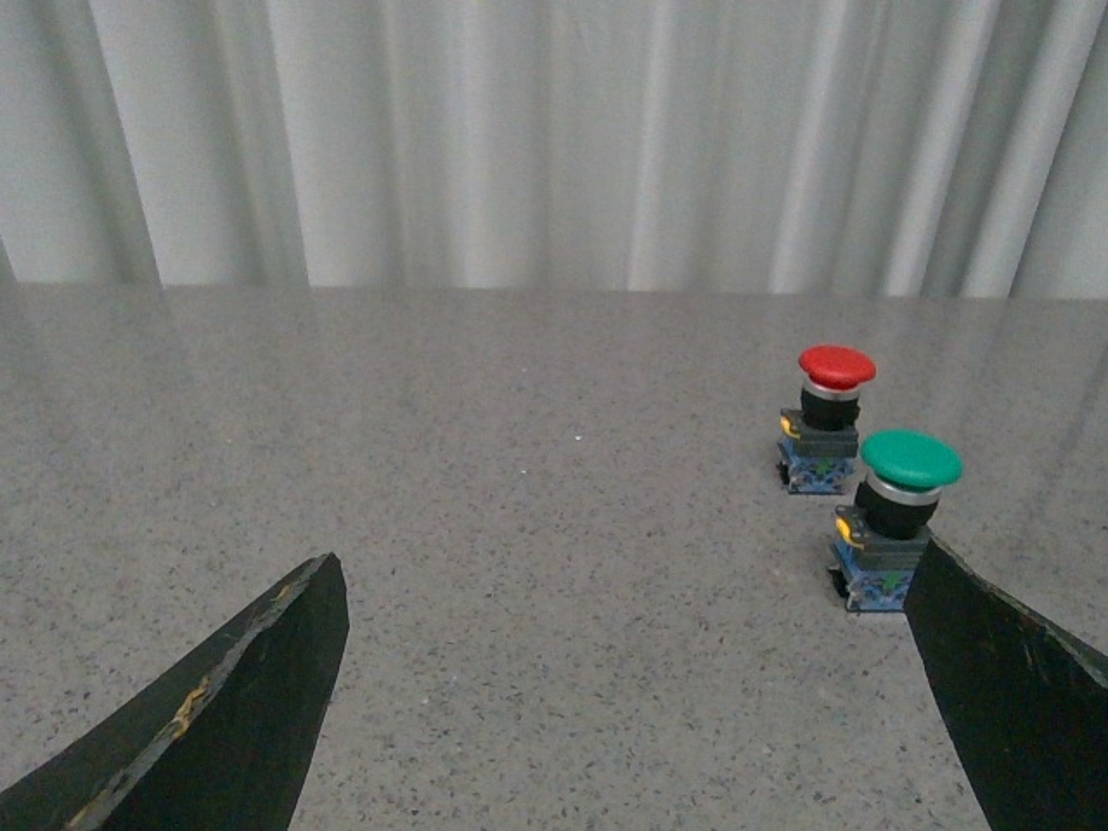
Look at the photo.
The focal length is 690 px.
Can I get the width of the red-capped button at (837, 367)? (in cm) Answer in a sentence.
The red-capped button at (837, 367) is approximately 3.7 centimeters in width.

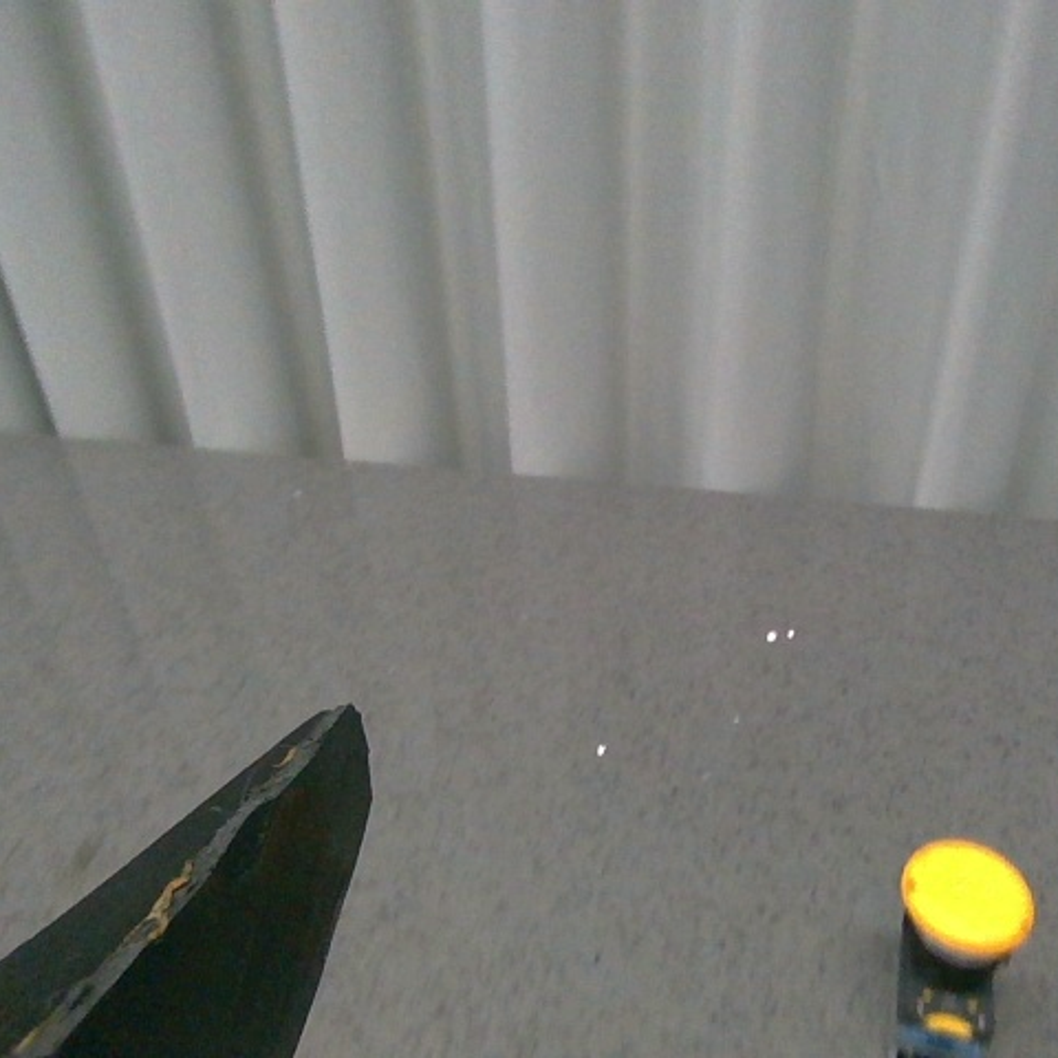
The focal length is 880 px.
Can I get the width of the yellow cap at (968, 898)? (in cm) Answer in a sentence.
The yellow cap at (968, 898) is approximately 3.8 centimeters in width.

